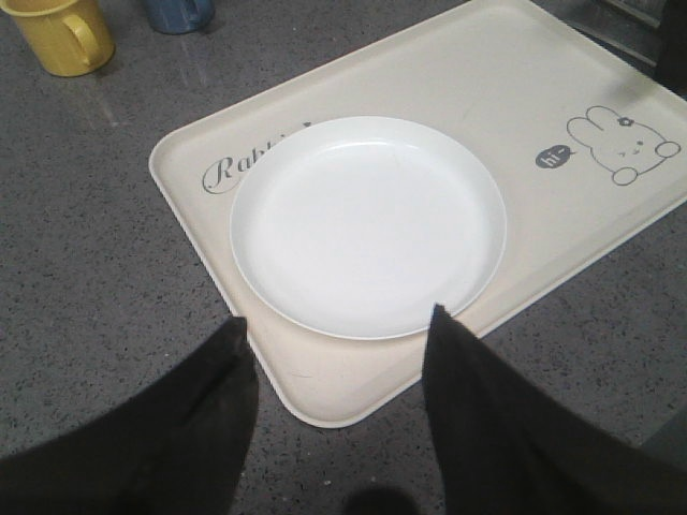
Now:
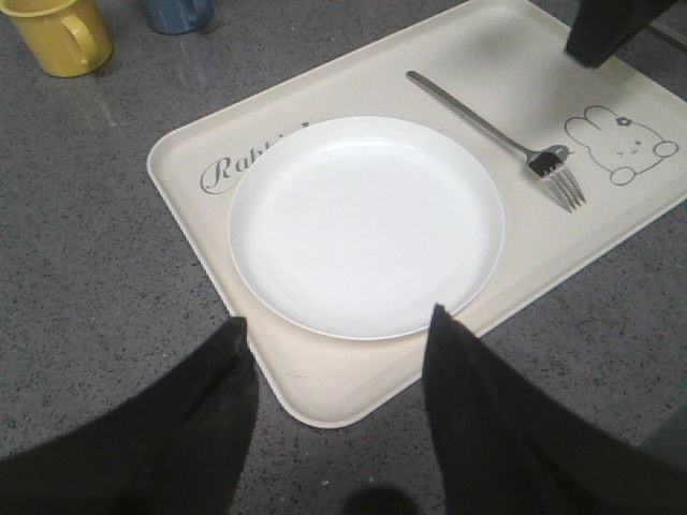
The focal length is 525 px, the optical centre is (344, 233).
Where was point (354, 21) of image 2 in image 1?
[356, 21]
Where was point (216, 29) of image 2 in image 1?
[217, 29]
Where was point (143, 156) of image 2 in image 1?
[145, 155]
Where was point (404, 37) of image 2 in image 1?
[405, 36]
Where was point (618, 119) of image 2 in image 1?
[620, 119]
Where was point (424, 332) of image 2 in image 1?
[425, 332]
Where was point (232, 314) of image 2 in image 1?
[234, 314]
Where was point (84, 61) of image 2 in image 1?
[85, 61]
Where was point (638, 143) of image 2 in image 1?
[640, 143]
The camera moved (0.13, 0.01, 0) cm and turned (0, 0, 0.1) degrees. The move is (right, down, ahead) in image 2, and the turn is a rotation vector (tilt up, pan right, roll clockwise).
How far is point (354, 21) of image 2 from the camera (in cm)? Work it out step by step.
Match in image 1: (356, 21)
Lens distortion: small
Corrected for the turn = (356, 21) rotated by (0, 0, -0.1) degrees = (356, 21)
Parallax in x = 356 - 354 = 2 px, too small to triangulate
Depth ≈ 51.5 cm
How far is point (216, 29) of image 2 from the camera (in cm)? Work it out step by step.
Match in image 1: (217, 29)
Lens distortion: small
Corrected for the turn = (217, 29) rotated by (0, 0, -0.1) degrees = (217, 29)
Parallax in x = 217 - 216 = 1 px, too small to triangulate
Depth ≈ 51.8 cm
